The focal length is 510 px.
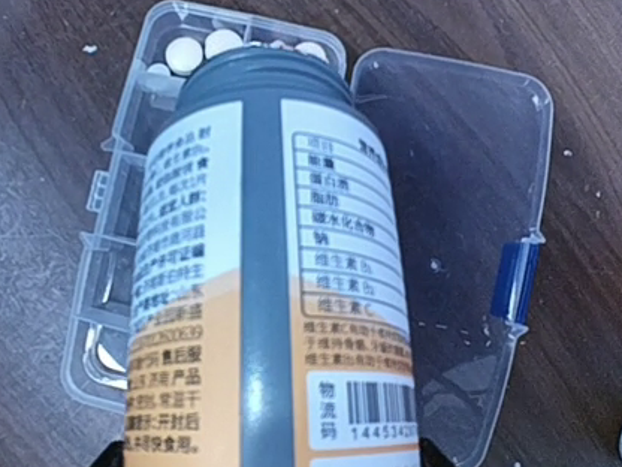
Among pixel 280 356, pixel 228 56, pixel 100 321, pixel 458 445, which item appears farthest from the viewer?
pixel 458 445

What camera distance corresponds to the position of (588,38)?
0.18 meters

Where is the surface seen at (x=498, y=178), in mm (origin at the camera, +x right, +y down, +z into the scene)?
(68, -19, 175)

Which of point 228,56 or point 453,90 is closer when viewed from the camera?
point 228,56

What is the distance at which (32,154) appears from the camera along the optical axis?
0.15 m

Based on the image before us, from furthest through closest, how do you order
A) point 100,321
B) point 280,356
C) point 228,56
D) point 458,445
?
point 458,445, point 100,321, point 228,56, point 280,356

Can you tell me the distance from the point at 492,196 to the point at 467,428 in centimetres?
8.4

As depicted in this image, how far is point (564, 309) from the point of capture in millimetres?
179

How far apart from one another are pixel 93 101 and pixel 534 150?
160 mm

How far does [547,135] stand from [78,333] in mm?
179

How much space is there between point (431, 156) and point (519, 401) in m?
0.10

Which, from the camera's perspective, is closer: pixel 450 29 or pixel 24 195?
pixel 24 195

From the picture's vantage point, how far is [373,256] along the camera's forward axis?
0.268 feet

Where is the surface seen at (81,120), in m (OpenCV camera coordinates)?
(-0.076, -0.037, 0.154)

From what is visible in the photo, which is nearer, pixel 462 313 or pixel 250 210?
pixel 250 210

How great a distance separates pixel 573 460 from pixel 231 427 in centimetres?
18.1

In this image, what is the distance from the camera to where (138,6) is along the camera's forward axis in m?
0.16

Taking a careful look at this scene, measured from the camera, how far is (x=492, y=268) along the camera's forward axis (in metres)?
0.17

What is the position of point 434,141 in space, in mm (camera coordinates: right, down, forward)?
(43, -31, 172)

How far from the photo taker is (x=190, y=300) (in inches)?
2.87

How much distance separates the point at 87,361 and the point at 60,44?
0.11 m

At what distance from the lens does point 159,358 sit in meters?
0.07

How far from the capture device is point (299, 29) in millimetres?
157
